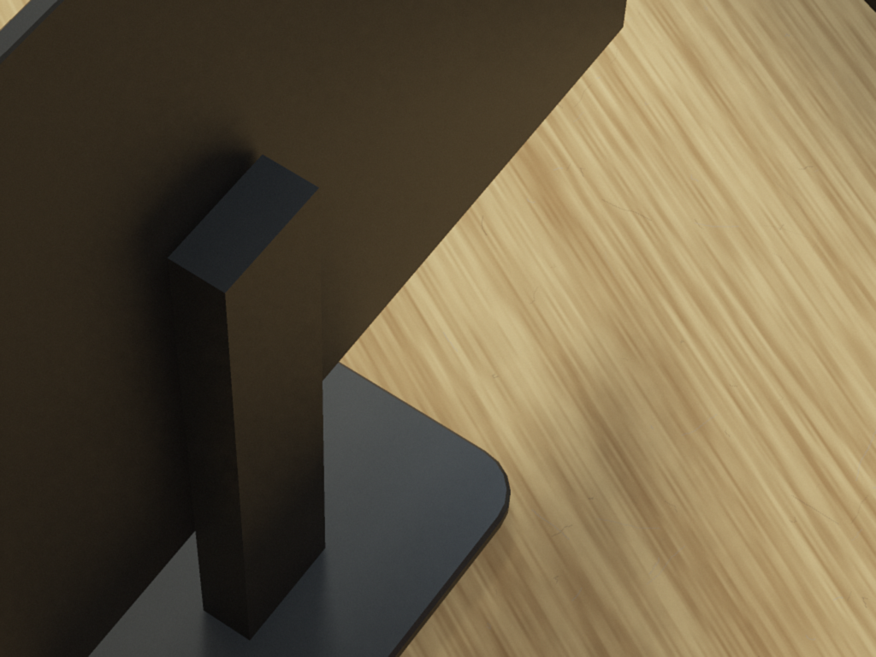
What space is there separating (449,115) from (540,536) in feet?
0.668

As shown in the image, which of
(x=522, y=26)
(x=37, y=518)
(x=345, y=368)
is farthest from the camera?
(x=345, y=368)

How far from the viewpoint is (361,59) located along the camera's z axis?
39.40 inches

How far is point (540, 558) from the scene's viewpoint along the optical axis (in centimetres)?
119.4

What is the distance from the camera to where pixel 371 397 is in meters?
1.224

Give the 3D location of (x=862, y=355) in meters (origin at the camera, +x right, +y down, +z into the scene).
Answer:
(0.197, 0.013, 1.256)

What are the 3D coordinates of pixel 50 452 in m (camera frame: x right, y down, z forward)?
(-0.135, 0.043, 0.941)

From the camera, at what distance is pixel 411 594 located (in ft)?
3.842

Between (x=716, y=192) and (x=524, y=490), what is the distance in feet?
0.627

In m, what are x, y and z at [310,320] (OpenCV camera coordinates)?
(-0.048, -0.003, 1.017)

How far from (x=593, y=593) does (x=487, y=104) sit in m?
0.219

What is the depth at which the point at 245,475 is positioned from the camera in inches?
41.08

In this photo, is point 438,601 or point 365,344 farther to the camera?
point 365,344

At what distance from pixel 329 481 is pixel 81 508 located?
0.738 feet

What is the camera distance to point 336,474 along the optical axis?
1.202 meters

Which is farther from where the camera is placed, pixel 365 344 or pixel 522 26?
pixel 365 344

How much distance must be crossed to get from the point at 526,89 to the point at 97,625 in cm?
30.5

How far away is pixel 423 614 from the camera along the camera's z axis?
45.93 inches

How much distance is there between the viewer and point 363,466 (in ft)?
3.953

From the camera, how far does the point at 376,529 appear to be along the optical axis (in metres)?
1.188

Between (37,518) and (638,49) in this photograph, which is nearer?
(37,518)

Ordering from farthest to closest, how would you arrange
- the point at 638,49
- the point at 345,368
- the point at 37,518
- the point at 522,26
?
the point at 638,49 > the point at 345,368 > the point at 522,26 > the point at 37,518

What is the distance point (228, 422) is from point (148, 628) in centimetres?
18.5
